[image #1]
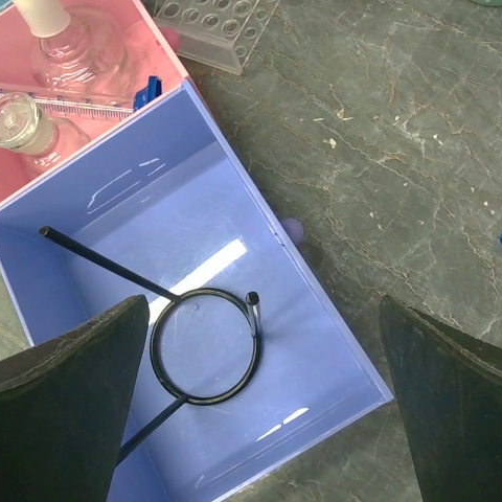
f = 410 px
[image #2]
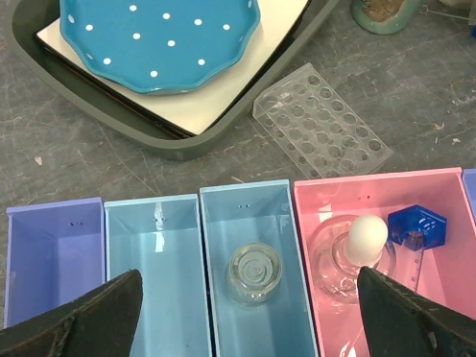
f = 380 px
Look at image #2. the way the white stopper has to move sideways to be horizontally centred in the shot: left.
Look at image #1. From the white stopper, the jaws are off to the right as seen in the photo.
